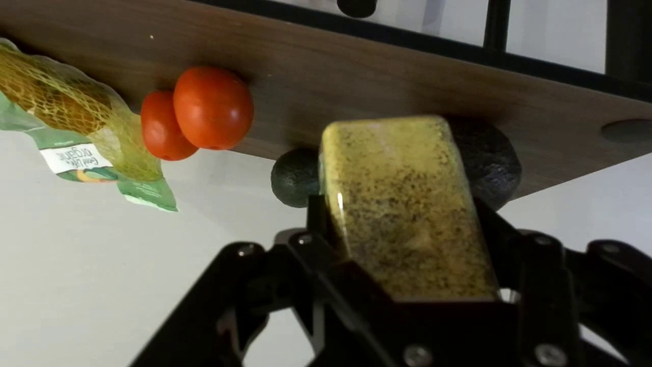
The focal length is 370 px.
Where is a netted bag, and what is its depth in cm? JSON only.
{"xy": [78, 106], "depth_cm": 33.4}
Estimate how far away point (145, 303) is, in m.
0.580
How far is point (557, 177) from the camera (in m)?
0.344
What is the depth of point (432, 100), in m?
0.256
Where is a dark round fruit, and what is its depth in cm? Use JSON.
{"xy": [295, 172], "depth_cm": 40.0}
